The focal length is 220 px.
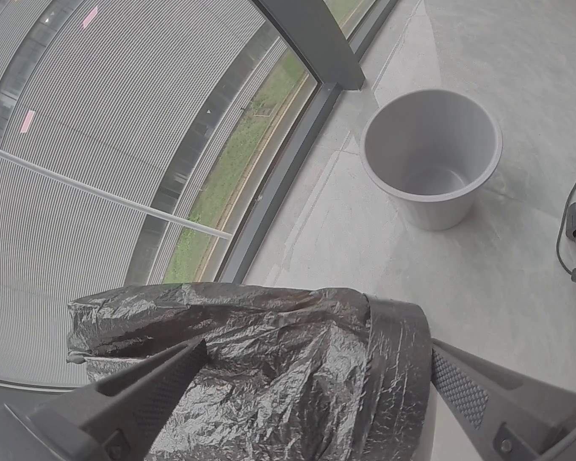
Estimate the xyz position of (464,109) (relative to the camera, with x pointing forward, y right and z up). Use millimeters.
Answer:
(276, 297, 210)

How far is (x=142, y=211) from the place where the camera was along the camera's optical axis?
0.547 meters

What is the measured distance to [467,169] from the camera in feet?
1.255

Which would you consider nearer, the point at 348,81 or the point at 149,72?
the point at 149,72

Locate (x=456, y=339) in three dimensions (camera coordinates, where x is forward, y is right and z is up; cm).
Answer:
(35.8, 35.3, -23.3)

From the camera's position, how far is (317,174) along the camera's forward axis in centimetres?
70.9

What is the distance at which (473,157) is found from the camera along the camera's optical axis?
0.330 meters

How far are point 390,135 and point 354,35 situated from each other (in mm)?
743

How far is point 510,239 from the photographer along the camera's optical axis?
337mm

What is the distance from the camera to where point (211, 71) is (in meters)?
0.519

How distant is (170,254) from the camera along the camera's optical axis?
0.647 meters

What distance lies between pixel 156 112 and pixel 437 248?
0.760 metres

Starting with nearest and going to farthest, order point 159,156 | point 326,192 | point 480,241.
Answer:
point 480,241 → point 159,156 → point 326,192

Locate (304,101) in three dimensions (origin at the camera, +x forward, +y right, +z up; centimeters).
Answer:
(76.2, 5.7, 48.9)

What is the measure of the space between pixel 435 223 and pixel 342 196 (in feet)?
0.950

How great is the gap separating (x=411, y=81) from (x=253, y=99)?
1.728 ft

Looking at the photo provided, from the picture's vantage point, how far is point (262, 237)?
0.766 meters

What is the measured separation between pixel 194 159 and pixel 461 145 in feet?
2.187

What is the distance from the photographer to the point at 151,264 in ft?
2.012

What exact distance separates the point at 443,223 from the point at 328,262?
1.034 ft

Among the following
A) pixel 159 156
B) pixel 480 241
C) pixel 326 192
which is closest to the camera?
pixel 480 241

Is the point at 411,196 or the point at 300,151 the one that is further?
the point at 300,151

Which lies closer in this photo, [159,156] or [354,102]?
[159,156]
